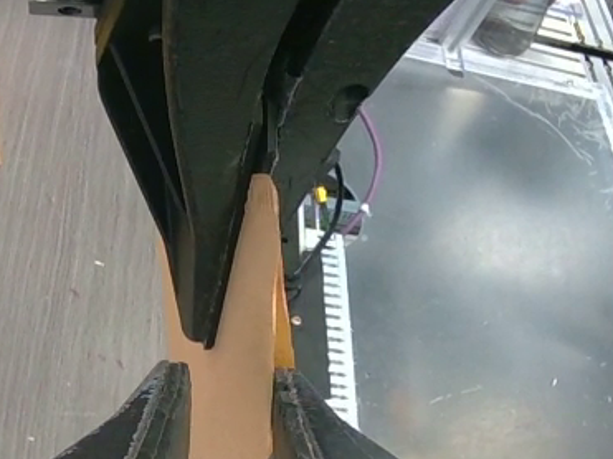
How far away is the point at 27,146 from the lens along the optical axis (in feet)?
1.914

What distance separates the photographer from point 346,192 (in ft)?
2.223

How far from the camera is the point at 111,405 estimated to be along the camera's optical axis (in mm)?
478

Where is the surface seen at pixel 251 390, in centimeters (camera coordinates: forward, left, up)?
(16.3, 1.4, -4.1)

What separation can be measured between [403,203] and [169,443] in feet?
2.024

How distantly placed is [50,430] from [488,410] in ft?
1.244

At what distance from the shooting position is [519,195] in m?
0.765

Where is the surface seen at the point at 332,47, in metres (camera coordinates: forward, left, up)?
(0.121, -0.004, 0.032)

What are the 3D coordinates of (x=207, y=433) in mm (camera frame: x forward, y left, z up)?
(189, 30, -62)

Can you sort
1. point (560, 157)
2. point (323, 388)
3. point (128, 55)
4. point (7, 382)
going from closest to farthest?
point (128, 55)
point (7, 382)
point (323, 388)
point (560, 157)

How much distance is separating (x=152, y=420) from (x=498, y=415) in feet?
1.794

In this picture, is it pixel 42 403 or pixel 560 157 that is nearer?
pixel 42 403

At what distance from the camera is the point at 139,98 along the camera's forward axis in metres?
0.155

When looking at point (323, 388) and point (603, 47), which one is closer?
point (323, 388)

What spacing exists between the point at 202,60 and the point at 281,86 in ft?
0.067

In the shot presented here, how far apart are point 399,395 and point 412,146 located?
11.91 inches

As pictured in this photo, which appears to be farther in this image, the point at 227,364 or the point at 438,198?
the point at 438,198

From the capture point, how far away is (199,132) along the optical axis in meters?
0.129

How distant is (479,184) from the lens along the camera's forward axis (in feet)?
2.474

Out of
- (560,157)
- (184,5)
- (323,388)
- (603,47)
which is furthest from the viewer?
(603,47)

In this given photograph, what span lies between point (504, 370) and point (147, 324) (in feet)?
1.105

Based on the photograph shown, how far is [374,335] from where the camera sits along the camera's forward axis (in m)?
0.593

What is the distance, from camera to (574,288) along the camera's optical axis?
713 millimetres
